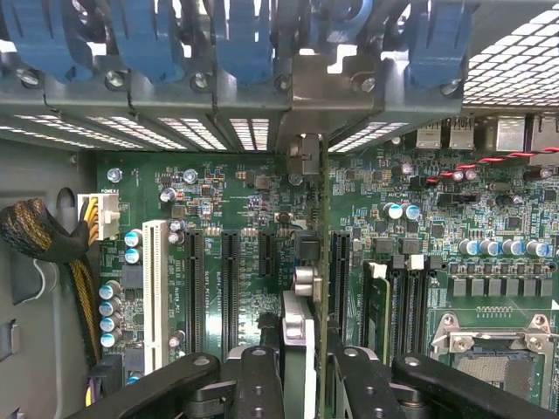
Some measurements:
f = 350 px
depth of the blue slot clips at 244,40
In millimetres, please. Leave out the unit.
69

which of the spot at 510,97 and the spot at 185,374 does the camera see from farther away
spot at 510,97

If I'm looking through this camera, how far away is the spot at 385,191, in millimetres? Leave out the unit.
196

Next, the distance between the spot at 37,162 and the spot at 185,374. In millimetres, please. Leave out the unit.
121

How much more depth does the spot at 37,162 have than the spot at 343,127, in millimetres? Leave out the unit.
38

